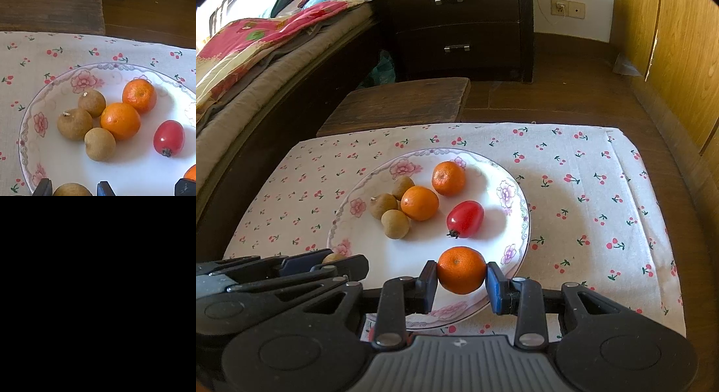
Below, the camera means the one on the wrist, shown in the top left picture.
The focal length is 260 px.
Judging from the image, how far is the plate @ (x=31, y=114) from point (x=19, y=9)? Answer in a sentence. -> The 3D distance between the plate @ (x=31, y=114) and point (x=19, y=9) comes to 230 mm.
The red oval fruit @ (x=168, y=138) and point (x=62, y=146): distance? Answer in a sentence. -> A straight line from the red oval fruit @ (x=168, y=138) to point (x=62, y=146) would be 93 mm long.
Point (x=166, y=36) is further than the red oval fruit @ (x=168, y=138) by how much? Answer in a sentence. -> The camera's distance to point (x=166, y=36) is greater than its distance to the red oval fruit @ (x=168, y=138) by 640 mm.
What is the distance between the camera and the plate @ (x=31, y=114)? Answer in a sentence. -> From where the picture was taken, the plate @ (x=31, y=114) is about 211 mm away.
